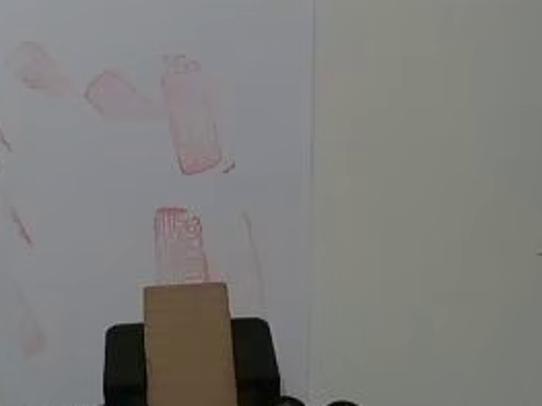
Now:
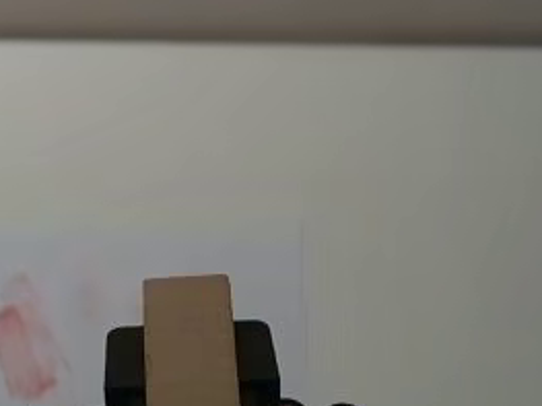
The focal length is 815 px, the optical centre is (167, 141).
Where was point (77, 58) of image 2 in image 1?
out of view
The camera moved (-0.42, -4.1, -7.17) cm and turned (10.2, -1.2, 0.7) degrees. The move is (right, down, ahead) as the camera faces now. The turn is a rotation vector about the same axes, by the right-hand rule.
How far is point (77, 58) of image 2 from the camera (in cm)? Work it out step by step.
Same point in image 1: out of view, so can't triangulate
Depth: about 41.1 cm
